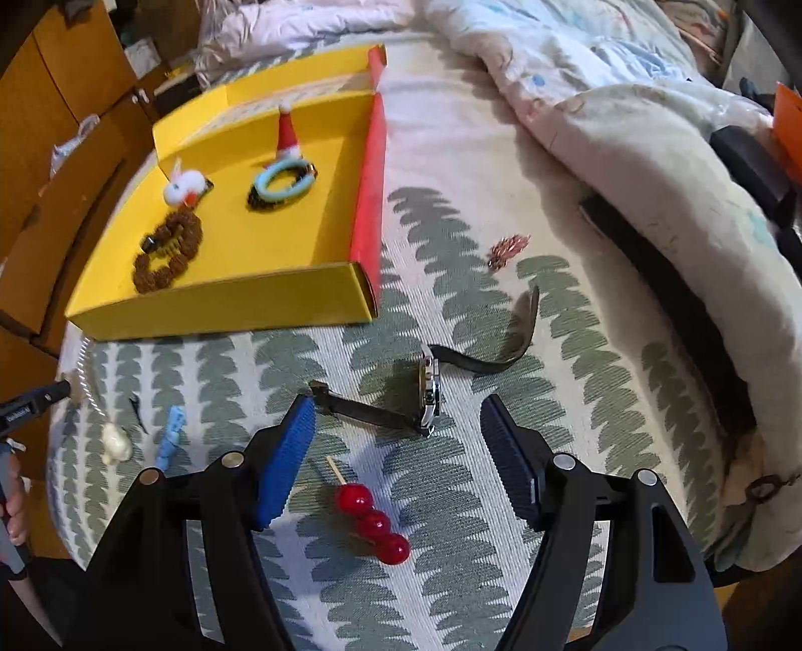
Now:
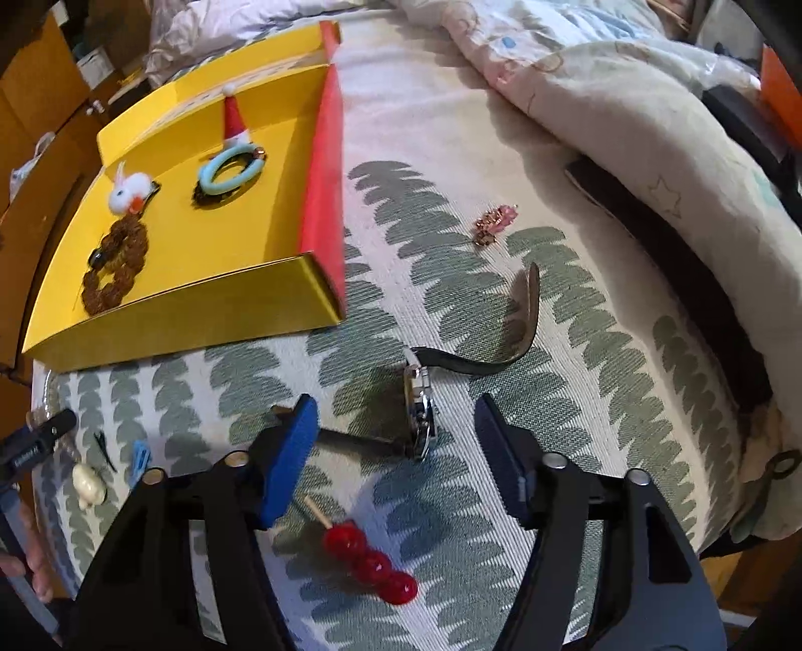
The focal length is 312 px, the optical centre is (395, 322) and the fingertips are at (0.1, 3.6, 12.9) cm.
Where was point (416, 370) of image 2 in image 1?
[429, 360]
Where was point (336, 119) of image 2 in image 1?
[380, 146]
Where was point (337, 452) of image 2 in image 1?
[357, 426]
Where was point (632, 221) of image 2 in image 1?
[635, 254]
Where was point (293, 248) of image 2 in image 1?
[338, 256]
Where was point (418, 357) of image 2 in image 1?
[432, 352]
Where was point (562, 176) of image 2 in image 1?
[575, 210]
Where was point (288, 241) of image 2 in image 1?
[332, 249]
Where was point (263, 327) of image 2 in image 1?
[307, 318]
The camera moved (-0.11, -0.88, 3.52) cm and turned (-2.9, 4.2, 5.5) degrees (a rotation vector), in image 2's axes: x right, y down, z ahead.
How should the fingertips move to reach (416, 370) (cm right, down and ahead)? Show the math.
In image 1: (429, 360)
Lens distortion: small
Corrected for the turn = (429, 360) rotated by (2.9, -4.2, -5.5) degrees = (409, 342)
Parallax in y = 342 - 370 = -28 px
Pixels from centre = 342 - 322 = 20 px
Depth = (focal length * move down - pixels from centre * move ahead) / parallax = (312 * (-0.88) - 20 * 3.52) / (-28) = (-274.56 - 70.4) / (-28) = -344.96 / (-28) = 12.3 cm
Right of the camera = (x - centre x) * depth / focal length = (416 - 395) * 12.3 / 312 = 0.8 cm
Down from the camera = (y - centre y) * depth / focal length = (370 - 322) * 12.3 / 312 = 1.9 cm
From the fingertips = (right, down, depth) - fingertips = (0.8, 1.9, 12.3) - (0.1, 3.6, 12.9) = (0.7, -1.7, -0.6) cm
Between the fingers? no
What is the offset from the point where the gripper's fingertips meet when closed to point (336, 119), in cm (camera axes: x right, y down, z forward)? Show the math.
In image 1: (380, 146)
Lens distortion: too large to triangulate
Depth: about 19.0 cm
Right of the camera: about -4.4 cm
Down from the camera: about -14.9 cm
From the fingertips = (right, down, depth) - fingertips = (-4.4, -14.9, 19.0) - (0.1, 3.6, 12.9) = (-4.5, -18.5, 6.1) cm
Between the fingers? no
